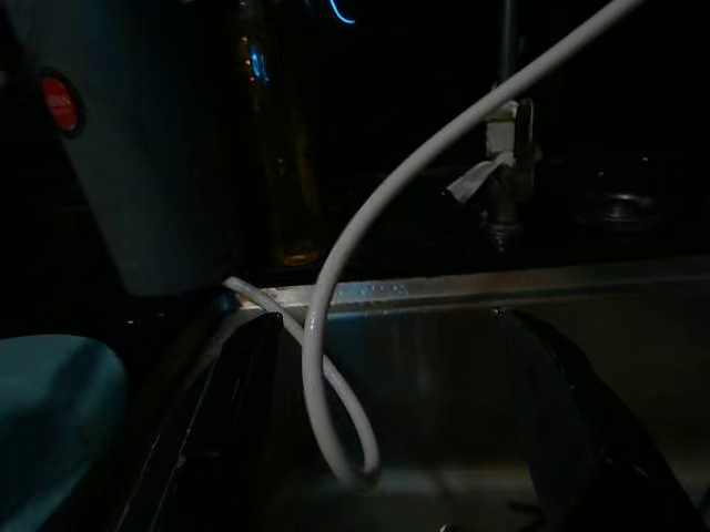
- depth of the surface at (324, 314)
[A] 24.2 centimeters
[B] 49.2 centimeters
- A
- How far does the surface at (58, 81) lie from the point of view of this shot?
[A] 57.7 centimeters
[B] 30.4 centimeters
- B
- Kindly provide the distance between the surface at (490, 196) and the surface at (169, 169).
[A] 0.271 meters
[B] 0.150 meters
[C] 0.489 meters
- A
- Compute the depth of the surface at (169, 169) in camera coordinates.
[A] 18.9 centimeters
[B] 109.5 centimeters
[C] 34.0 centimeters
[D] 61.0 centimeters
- C
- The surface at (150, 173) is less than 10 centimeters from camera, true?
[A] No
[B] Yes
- A
